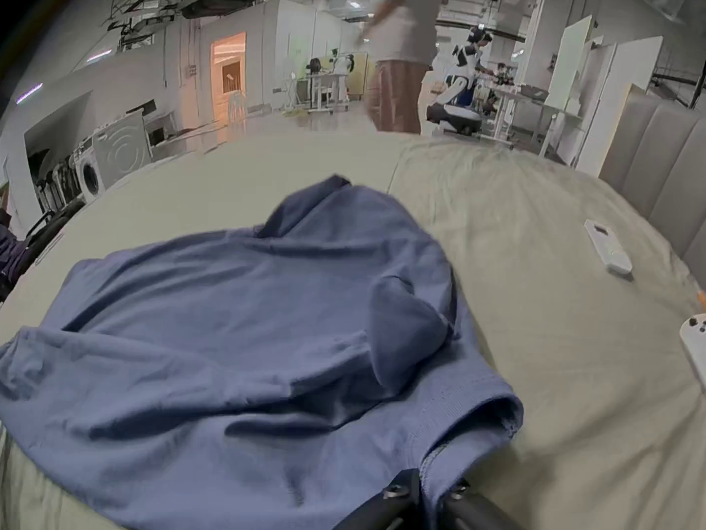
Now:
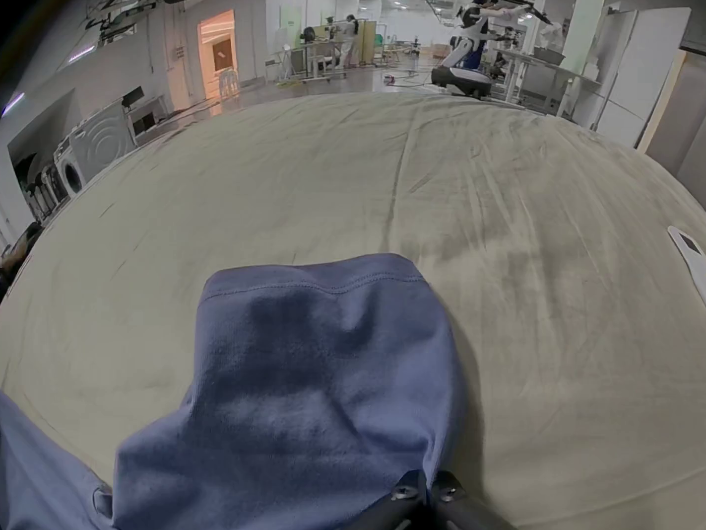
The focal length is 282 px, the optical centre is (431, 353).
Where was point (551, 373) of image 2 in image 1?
[460, 273]
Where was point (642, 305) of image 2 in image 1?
[534, 255]
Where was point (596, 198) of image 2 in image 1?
[523, 204]
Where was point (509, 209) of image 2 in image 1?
[453, 209]
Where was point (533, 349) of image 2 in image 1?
[451, 264]
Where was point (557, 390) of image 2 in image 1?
[463, 280]
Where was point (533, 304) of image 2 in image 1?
[456, 248]
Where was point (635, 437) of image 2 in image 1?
[514, 306]
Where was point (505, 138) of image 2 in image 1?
[466, 169]
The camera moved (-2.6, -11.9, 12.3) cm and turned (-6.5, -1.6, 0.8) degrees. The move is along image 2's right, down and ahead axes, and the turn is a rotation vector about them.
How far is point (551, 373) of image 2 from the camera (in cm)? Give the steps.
Match in image 1: (460, 273)
Lens distortion: too large to triangulate
Depth: about 13.5 cm
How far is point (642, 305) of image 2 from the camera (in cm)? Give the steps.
Match in image 1: (534, 255)
Lens distortion: too large to triangulate
Depth: about 17.1 cm
